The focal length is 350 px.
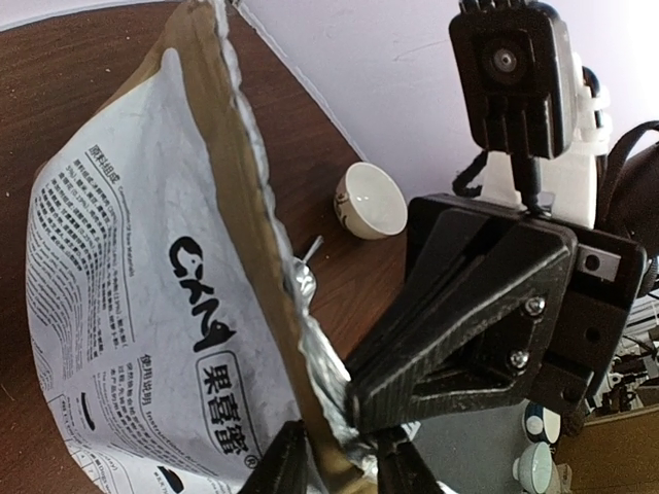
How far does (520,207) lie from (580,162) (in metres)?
0.03

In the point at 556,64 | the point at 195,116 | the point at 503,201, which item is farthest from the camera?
the point at 503,201

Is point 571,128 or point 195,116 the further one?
point 195,116

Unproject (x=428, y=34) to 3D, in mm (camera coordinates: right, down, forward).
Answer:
(153, -378, 490)

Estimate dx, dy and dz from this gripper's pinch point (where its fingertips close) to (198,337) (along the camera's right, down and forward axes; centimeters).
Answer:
(-4.6, -2.7, 1.1)

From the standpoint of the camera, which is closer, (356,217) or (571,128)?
(571,128)

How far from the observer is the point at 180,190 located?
0.386 feet

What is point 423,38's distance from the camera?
19.63 inches

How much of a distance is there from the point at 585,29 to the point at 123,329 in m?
0.64

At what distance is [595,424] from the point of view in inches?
80.81

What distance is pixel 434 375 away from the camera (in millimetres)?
101

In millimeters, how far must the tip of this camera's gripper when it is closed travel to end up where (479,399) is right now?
45

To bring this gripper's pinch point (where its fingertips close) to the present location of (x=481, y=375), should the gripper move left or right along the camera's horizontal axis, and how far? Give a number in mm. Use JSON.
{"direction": "right", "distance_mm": 48}

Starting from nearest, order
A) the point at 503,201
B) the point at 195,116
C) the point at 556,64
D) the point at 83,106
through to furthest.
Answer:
the point at 556,64 < the point at 195,116 < the point at 503,201 < the point at 83,106

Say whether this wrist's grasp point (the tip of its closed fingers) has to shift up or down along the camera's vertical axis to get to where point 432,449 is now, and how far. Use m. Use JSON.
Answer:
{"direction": "down", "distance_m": 0.234}

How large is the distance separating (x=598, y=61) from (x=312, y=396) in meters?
0.60

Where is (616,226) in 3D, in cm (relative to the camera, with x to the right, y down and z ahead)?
(14.0, -1.5, 13.5)

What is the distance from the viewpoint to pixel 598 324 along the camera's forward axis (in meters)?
0.10

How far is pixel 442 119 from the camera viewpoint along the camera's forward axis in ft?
1.82

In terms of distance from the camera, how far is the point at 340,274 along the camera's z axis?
47.7cm

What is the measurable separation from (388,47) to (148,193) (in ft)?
1.86

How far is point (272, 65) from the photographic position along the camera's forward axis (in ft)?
1.85

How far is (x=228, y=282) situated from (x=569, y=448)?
3073 mm

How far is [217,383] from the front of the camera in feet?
0.32

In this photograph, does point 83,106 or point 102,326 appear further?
point 83,106

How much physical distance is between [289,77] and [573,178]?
0.59m

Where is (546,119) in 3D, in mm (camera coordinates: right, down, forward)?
(61, -41, 84)
